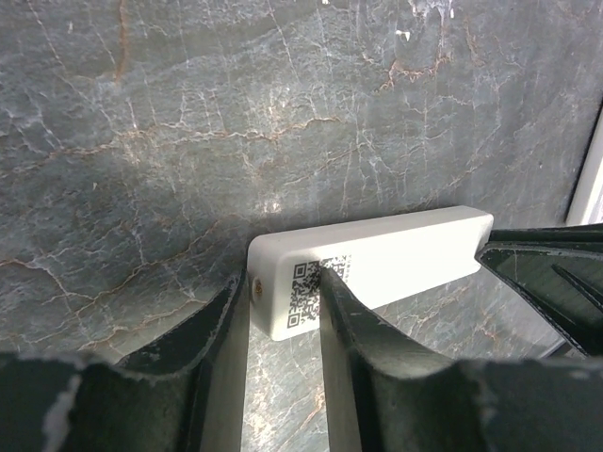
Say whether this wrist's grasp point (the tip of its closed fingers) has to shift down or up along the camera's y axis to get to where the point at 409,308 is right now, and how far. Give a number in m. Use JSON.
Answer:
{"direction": "down", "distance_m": 0.029}

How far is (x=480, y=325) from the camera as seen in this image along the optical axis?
12.56 inches

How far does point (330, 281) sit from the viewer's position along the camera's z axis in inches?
5.01

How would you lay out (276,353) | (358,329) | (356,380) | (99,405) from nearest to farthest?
(99,405) < (356,380) < (358,329) < (276,353)

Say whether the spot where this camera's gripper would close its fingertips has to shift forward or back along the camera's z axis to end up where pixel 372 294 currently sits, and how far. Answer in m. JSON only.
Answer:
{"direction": "forward", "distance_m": 0.024}

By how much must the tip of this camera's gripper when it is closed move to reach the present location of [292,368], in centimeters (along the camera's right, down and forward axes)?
(0.2, 4.7, 3.9)

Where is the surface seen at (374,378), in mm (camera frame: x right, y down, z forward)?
(10, 20, 55)

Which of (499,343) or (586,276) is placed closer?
(586,276)

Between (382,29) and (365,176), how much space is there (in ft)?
0.192

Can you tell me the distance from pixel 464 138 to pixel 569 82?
5.06 inches

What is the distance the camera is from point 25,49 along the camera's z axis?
0.297ft

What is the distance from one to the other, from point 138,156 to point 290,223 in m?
0.064

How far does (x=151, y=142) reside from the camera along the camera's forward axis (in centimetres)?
11.5

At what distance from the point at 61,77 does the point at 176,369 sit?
0.077 m

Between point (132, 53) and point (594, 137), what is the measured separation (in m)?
0.374

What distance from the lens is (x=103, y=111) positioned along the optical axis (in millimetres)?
105

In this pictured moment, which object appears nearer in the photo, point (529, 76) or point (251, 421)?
point (251, 421)

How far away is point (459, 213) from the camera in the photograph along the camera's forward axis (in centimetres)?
21.6

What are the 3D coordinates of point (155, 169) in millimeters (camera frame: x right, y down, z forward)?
(-43, -16, 119)

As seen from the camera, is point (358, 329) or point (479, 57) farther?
point (479, 57)

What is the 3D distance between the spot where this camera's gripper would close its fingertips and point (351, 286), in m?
0.030

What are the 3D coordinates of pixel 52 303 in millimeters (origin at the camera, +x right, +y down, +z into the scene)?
(-70, 22, 111)

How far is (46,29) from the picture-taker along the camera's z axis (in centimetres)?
9.2

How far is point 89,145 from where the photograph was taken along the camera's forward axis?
0.344 feet

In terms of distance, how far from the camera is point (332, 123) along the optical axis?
0.157 m

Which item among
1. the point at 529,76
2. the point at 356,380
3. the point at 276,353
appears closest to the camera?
the point at 356,380

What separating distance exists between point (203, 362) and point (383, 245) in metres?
0.112
